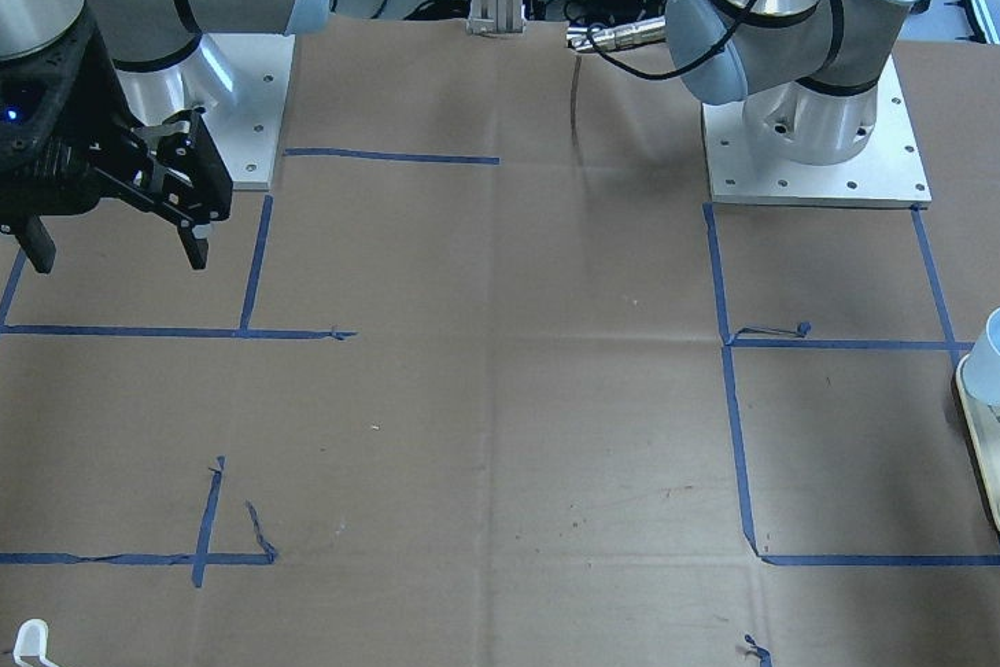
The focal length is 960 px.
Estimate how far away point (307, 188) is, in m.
1.050
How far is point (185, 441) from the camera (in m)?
0.899
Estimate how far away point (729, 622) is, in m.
0.834
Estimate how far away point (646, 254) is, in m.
1.034
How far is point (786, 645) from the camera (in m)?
0.829
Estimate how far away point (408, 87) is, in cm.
114.8
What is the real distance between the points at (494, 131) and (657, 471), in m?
0.469
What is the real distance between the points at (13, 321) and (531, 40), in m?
0.664
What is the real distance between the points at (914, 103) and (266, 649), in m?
0.960
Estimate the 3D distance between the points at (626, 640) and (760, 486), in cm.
19.9
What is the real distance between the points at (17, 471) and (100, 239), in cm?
27.6
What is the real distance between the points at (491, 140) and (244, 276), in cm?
32.2
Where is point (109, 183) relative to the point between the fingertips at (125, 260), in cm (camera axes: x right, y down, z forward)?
2.7, -2.9, -7.8
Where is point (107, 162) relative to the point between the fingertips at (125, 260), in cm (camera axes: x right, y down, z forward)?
2.6, -3.9, -7.9
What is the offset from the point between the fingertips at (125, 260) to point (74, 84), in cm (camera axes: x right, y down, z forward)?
3.9, -6.1, -13.7
